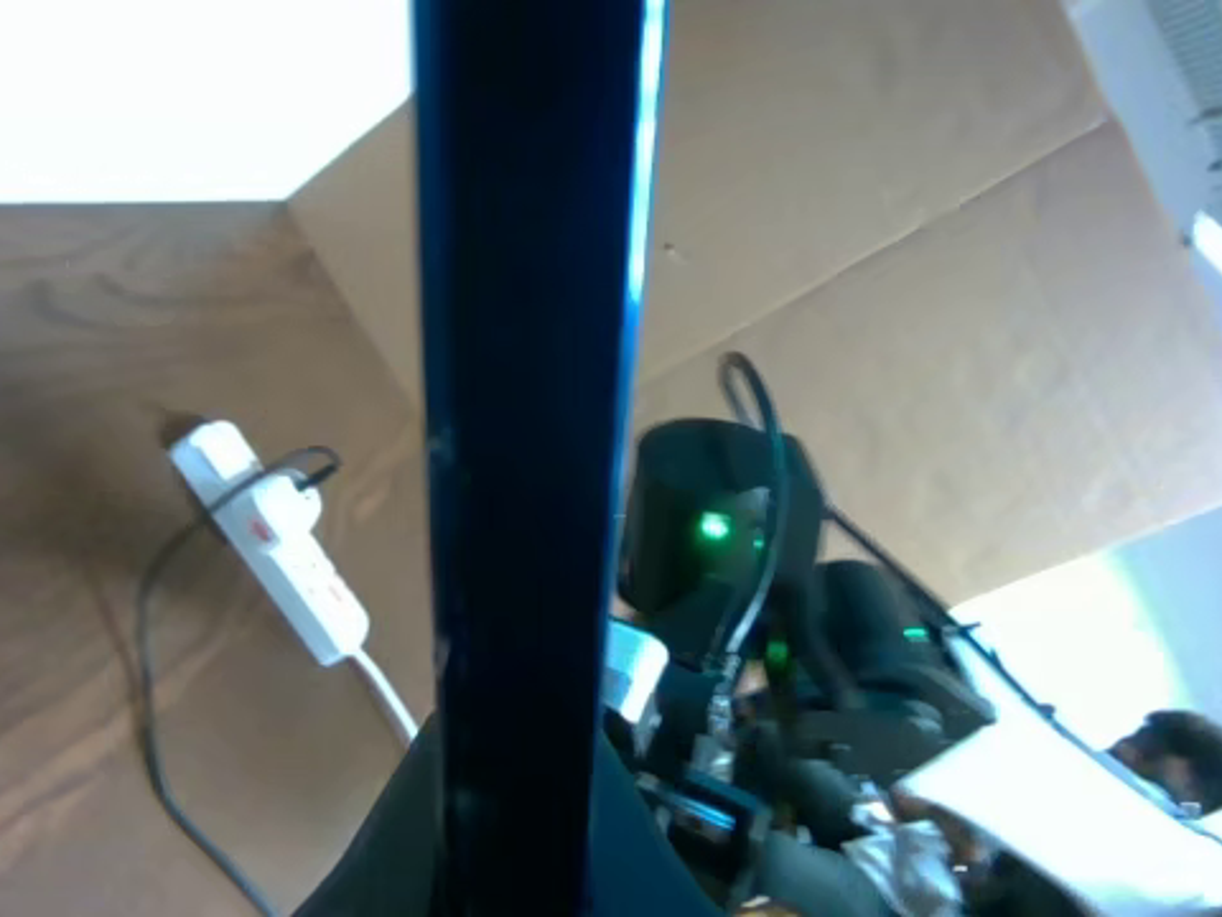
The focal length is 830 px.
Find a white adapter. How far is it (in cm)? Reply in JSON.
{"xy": [266, 520], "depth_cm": 59.0}
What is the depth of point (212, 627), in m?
0.563
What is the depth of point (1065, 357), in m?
0.815
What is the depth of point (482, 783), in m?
0.059
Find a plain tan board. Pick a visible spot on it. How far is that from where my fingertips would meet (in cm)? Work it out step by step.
Where the fingertips would meet: at (509, 752), depth ~ 9.5 cm
Plain tan board: at (1017, 403), depth ~ 83.9 cm
Forward = object depth - fingertip depth = 83.9 - 9.5 = 74.4 cm
Right of the fingertips ~ 51.1 cm
Down from the fingertips ~ -9.1 cm
Total distance = sqrt(forward**2 + right**2 + down**2) = sqrt(74.4**2 + 51.1**2 + (-9.1)**2) = 90.7 cm
